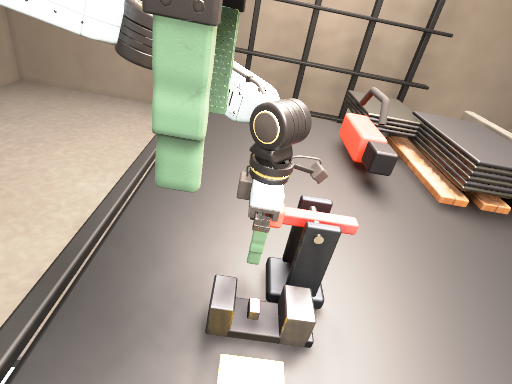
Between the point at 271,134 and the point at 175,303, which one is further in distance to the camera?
the point at 175,303

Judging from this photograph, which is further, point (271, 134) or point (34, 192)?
point (34, 192)

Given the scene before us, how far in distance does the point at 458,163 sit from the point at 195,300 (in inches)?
38.66

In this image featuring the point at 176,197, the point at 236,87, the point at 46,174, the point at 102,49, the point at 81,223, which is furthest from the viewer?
the point at 102,49

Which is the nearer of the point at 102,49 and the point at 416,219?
the point at 416,219

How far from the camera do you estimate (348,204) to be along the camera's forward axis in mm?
961

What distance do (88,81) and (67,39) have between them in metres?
0.44

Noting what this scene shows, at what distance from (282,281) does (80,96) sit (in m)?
3.67

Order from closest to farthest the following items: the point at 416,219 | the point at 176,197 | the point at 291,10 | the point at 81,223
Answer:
the point at 176,197 < the point at 416,219 < the point at 81,223 < the point at 291,10

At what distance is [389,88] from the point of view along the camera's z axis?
3.50 m

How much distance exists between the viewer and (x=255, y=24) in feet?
9.02

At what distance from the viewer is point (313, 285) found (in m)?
0.57

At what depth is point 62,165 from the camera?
7.445 feet

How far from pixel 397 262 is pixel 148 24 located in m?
0.72

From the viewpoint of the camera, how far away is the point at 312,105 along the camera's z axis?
362.2 cm

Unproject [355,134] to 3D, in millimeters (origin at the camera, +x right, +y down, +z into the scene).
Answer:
(370, -214, 1184)

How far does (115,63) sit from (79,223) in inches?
91.55

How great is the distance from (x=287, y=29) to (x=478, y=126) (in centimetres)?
238.0

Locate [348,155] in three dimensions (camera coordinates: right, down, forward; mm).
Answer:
(376, -149, 1295)

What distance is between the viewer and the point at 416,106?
3.60 metres

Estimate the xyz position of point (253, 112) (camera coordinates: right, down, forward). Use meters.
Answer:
(-0.004, -0.112, 0.447)

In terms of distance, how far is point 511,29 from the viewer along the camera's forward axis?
3174 millimetres

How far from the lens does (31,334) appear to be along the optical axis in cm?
46.0
